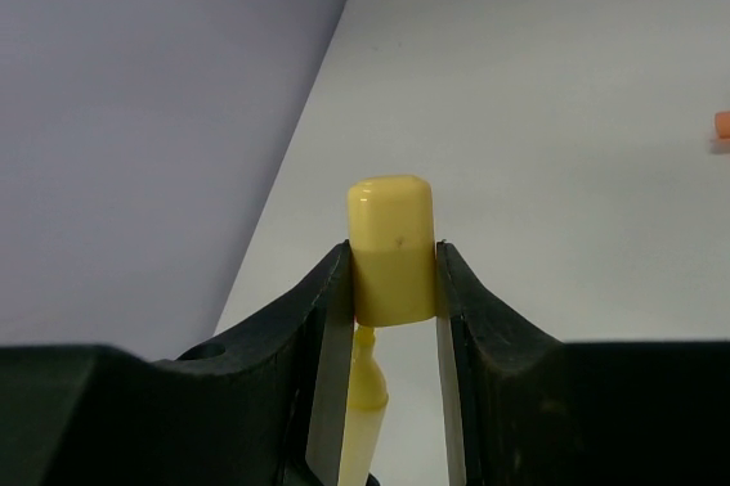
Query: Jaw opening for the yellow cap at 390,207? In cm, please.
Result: About 2.2 cm.
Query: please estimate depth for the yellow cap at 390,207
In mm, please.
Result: About 136 mm.
